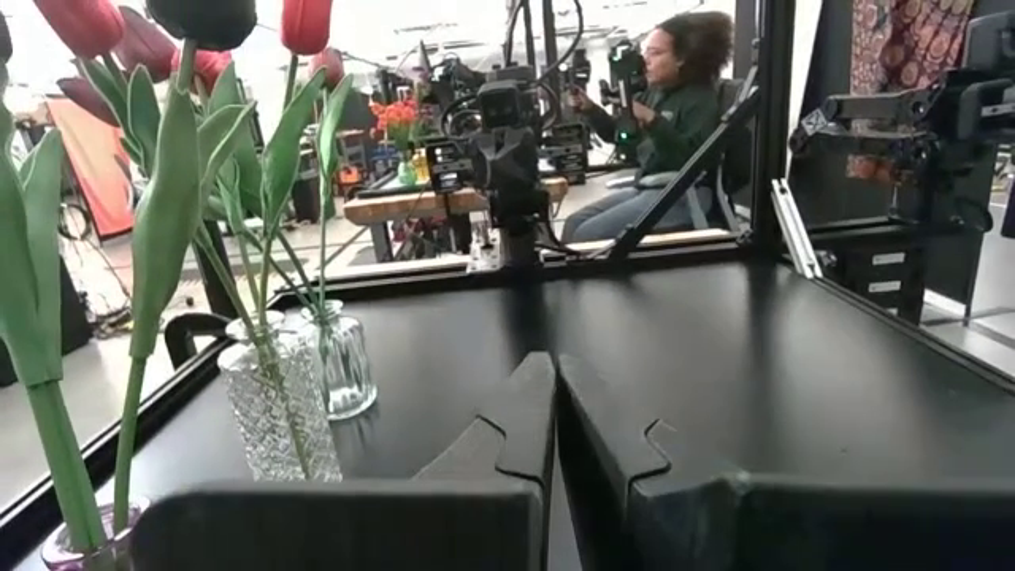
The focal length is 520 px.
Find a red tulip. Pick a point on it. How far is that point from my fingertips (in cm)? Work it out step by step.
Where the fingertips would meet: at (558, 379), depth ~ 11.0 cm
Red tulip: at (302, 45), depth ~ 27.5 cm
Ahead = object depth - fingertip depth = 27.5 - 11.0 = 16.5 cm
Right of the fingertips ~ -12.3 cm
Down from the fingertips ~ -15.1 cm
Distance = sqrt(ahead**2 + right**2 + down**2) = sqrt(16.5**2 + (-12.3)**2 + (-15.1)**2) = 25.5 cm
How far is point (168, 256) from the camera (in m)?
0.17
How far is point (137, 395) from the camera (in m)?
0.18
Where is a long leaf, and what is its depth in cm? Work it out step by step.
Location: (279, 159)
Opposite edges: (265, 219), (301, 90)
Apparent size = sqrt((301 - 265)**2 + (219 - 90)**2) = 134 px
Actual size ~ 7.8 cm
Depth = focal length * actual size / apparent size = 520 * 7.8 / 134 = 30.3 cm
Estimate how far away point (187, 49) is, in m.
0.17
